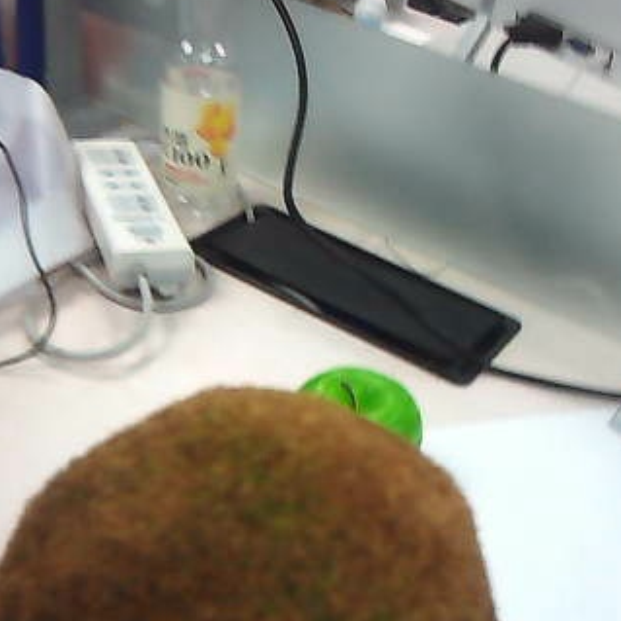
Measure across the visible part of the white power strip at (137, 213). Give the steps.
True span ≈ 6.0 cm
Edge pixels: (91, 230), (167, 204)
Span in pixels = sqrt((167 - 91)^2 + (230 - 204)^2) = 80 px
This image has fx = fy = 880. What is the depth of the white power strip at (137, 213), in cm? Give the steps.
Distance from the camera = focal length * true span / span in pixels = 880 * 6.0 / 80 = 66.0 cm
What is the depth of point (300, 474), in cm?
8.1
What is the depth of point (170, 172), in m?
0.73
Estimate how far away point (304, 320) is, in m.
0.67
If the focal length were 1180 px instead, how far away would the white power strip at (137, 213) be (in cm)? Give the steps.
Distance from the camera = focal length * true span / span in pixels = 1180 * 6.0 / 80 = 88.5 cm
